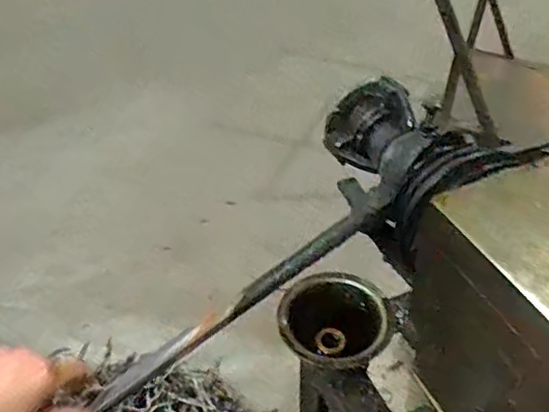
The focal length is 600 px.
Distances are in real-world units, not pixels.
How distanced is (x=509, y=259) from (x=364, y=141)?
0.869 feet

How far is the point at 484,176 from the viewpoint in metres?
0.51

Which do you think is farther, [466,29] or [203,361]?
[466,29]

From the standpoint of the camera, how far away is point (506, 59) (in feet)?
8.26

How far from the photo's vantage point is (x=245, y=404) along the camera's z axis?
141.8cm

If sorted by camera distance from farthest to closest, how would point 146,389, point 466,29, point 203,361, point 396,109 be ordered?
point 466,29 > point 203,361 > point 146,389 > point 396,109

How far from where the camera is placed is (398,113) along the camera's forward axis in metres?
0.65

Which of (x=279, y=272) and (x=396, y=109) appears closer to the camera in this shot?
(x=279, y=272)

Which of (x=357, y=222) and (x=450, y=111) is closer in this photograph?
(x=357, y=222)

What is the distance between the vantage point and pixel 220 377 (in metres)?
1.46

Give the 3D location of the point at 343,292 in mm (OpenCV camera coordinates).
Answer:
(85, 106, 733)

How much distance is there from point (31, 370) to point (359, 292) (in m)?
0.42

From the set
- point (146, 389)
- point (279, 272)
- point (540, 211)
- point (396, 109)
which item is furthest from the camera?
point (146, 389)

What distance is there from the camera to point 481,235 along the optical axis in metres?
0.45

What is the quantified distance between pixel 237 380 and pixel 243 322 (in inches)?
6.80

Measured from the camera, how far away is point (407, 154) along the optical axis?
57.8 centimetres

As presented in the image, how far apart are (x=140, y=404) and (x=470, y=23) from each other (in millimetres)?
1786

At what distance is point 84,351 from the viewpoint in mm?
1629

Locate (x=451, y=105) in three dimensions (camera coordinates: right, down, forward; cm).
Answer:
(57.2, -32.6, 191.2)

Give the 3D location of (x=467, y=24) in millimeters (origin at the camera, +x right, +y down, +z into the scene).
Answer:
(731, -686, 2231)

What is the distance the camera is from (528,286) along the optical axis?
41.1 cm

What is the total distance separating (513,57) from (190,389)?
1956 millimetres

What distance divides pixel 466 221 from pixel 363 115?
235 millimetres
